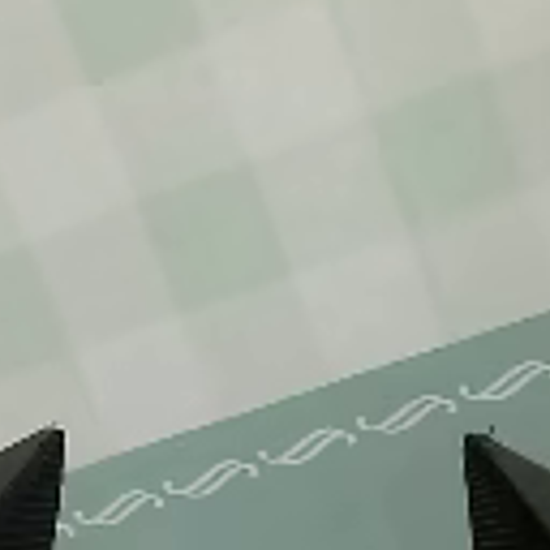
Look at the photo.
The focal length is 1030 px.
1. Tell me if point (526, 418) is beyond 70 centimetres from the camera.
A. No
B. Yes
A
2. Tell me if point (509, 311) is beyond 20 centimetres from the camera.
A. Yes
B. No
A
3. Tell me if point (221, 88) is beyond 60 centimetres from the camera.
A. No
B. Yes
A
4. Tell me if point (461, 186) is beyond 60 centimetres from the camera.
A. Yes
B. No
B
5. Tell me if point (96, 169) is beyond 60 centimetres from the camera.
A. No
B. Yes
A
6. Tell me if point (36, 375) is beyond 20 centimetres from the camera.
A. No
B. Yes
B
